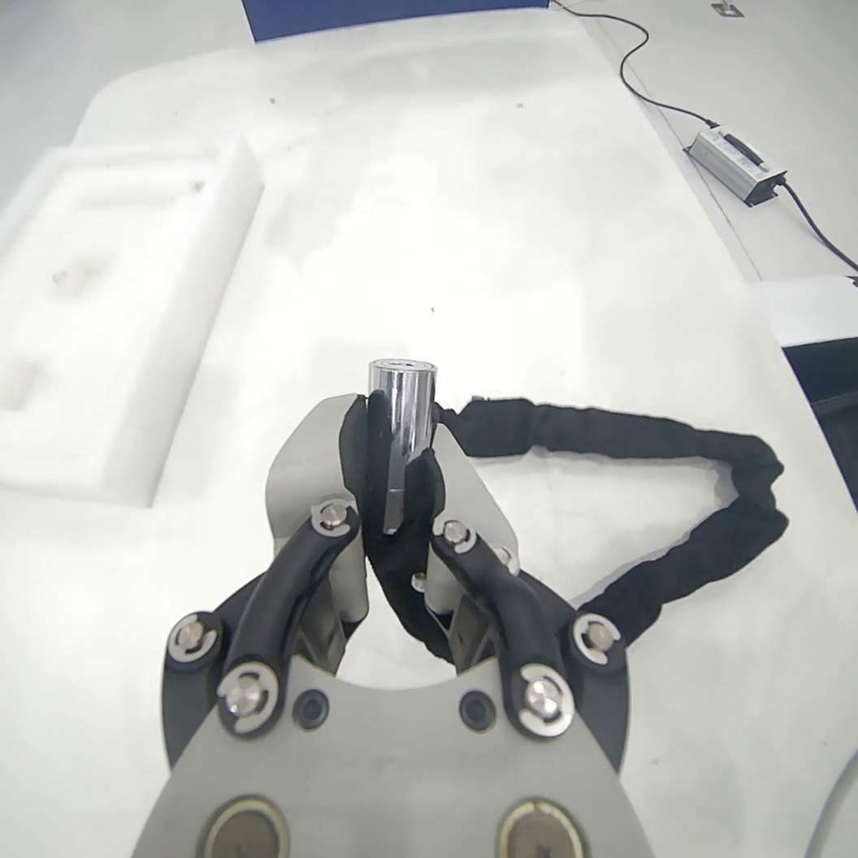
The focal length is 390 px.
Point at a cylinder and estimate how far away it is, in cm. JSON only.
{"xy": [402, 415], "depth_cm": 11.1}
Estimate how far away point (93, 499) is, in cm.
22.1
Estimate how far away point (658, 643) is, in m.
0.192
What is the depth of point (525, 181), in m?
0.323
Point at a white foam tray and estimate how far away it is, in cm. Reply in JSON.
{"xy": [52, 374], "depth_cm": 24.4}
